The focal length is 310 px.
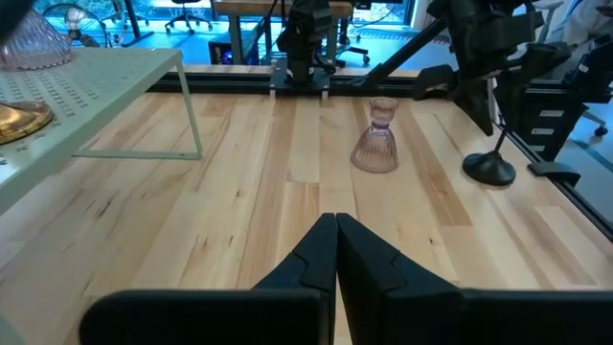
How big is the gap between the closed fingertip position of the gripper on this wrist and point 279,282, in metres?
0.051

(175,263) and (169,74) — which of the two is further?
(169,74)

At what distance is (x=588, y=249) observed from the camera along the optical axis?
33.5cm

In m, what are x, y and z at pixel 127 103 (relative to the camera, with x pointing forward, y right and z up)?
(0.276, -0.162, 0.065)

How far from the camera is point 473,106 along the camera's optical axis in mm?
430

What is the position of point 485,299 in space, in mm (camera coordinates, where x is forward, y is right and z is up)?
(35, 20, -14)

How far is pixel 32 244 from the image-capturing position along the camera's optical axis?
33.0 centimetres

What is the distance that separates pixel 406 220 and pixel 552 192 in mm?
221

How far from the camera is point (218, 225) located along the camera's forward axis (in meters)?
0.359

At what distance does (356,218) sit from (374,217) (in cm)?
2.1

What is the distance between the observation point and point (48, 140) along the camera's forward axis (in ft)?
0.668

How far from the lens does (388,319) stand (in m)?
0.056

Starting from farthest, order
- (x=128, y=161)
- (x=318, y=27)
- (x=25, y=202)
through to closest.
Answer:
(x=318, y=27), (x=128, y=161), (x=25, y=202)

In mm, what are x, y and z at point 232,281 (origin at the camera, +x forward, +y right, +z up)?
(300, -74, -102)

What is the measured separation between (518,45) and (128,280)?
49.0 cm

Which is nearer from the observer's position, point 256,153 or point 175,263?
point 175,263

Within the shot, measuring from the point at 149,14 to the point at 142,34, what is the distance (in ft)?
1.051

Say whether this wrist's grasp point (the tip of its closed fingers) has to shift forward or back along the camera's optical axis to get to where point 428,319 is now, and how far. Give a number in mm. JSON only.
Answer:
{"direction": "back", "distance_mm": 68}

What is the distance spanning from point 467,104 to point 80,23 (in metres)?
4.437

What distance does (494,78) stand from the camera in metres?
0.403

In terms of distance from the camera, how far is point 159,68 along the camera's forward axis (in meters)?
0.333

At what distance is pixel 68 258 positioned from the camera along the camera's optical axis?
12.45 inches

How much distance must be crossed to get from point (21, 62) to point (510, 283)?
21.24 inches

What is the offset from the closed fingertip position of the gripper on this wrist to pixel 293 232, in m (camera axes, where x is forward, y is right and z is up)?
(0.243, -0.027, -0.045)

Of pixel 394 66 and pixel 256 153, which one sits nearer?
pixel 256 153

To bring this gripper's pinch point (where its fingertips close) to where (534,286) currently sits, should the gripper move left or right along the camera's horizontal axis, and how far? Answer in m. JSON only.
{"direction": "right", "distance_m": 0.211}

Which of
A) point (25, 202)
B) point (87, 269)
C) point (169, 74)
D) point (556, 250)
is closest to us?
point (87, 269)
